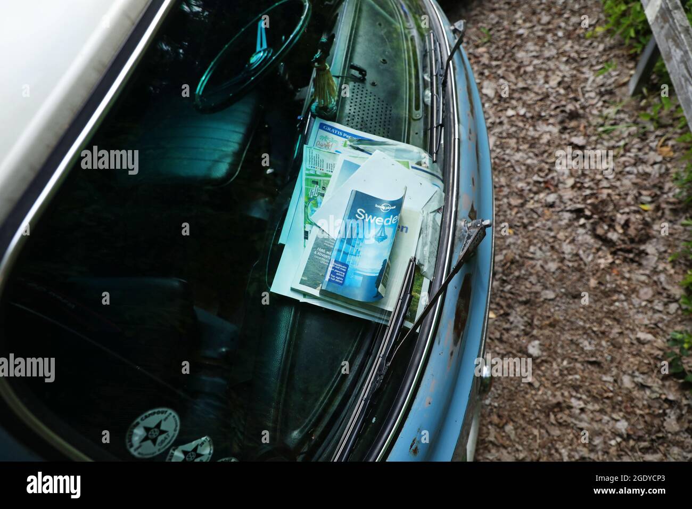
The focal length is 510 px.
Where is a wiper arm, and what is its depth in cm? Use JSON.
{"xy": [395, 331], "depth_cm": 79.6}
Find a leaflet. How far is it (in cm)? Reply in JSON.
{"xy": [373, 185], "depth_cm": 99.0}
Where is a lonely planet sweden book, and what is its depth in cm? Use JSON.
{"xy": [362, 249], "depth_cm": 91.9}
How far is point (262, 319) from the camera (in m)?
0.912
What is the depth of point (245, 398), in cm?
85.1
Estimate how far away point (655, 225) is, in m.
1.449
